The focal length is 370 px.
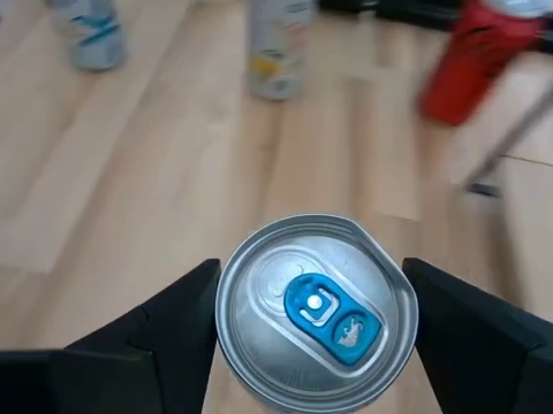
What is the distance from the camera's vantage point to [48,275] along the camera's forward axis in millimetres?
262

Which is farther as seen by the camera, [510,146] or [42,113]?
[510,146]

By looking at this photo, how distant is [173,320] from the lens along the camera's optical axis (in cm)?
6.9

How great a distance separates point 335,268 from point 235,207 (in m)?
0.219

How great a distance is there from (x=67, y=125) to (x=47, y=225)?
0.335 feet

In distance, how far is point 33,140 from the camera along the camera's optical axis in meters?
0.320

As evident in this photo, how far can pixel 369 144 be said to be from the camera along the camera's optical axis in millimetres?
367

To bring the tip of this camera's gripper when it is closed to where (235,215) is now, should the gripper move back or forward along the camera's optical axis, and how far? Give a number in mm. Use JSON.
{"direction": "forward", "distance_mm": 197}

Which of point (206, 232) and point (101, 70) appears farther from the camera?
point (101, 70)

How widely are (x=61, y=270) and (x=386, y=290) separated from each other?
24.8 cm

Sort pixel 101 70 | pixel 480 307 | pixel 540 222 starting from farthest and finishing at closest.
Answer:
pixel 101 70, pixel 540 222, pixel 480 307

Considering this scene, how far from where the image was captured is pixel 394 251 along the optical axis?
306 millimetres

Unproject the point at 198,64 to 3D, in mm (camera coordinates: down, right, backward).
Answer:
(-150, -82, -397)

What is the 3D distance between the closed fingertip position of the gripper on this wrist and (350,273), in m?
0.014

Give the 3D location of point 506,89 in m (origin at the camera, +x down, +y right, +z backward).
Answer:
(-0.142, 0.277, -0.443)

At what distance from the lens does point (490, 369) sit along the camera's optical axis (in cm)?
6.6

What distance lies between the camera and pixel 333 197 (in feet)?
1.076

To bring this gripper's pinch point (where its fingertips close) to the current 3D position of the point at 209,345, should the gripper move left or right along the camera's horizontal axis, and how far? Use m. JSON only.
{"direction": "left", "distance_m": 0.028}

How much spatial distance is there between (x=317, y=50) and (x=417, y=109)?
0.443ft

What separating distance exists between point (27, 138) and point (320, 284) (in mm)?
328

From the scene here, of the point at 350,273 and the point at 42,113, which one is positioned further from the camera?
the point at 42,113

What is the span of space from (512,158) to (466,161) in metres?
0.057

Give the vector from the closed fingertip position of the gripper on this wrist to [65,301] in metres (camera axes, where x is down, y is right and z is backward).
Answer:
(0.045, -0.155, -0.145)

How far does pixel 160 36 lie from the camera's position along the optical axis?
1.360 feet

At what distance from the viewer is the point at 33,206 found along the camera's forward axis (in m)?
0.288

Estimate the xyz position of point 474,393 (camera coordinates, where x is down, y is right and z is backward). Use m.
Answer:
(0.036, 0.038, -0.071)

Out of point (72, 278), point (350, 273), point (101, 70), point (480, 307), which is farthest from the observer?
point (101, 70)
